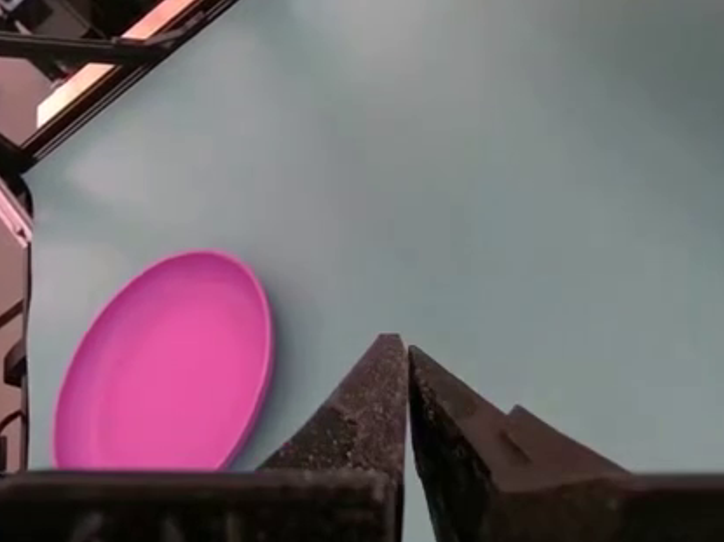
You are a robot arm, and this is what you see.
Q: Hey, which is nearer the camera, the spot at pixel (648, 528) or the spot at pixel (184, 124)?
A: spot at pixel (648, 528)
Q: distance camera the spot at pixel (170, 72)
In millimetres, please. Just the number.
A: 656
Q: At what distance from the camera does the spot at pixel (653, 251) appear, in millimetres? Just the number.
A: 304
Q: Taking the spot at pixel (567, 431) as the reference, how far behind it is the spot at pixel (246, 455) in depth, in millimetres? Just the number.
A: 74
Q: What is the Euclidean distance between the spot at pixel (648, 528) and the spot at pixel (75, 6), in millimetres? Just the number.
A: 3118
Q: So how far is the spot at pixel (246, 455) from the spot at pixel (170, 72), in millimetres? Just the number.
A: 489
